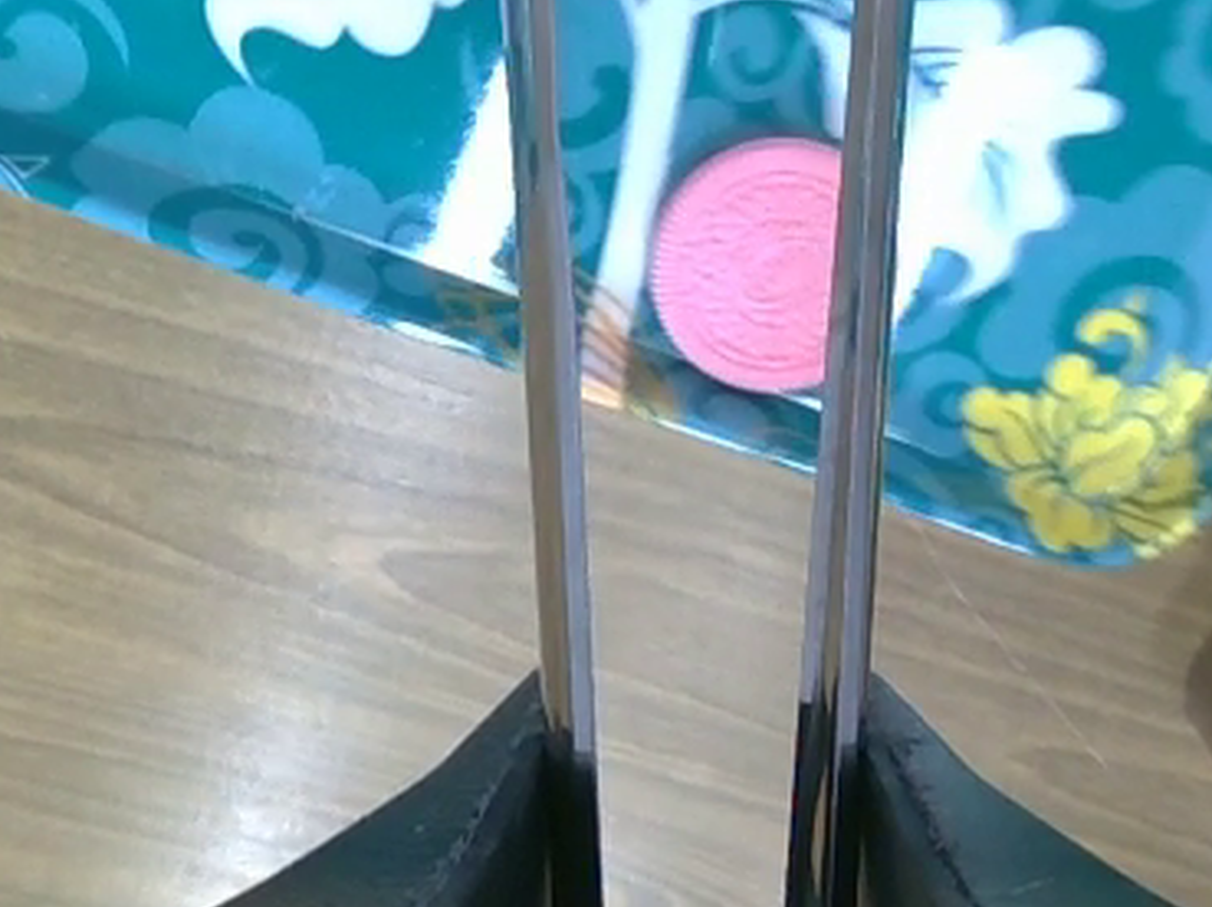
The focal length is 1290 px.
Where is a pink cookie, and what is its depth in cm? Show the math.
Location: (743, 267)
Opposite edges: (736, 385), (750, 142)
Apparent size = sqrt((750 - 736)^2 + (385 - 142)^2) = 243 px
True size ≈ 4.1 cm
Distance = focal length * true size / apparent size = 1290 * 4.1 / 243 = 21.8 cm
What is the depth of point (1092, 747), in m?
0.30
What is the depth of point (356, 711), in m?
0.28
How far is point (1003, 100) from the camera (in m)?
0.21
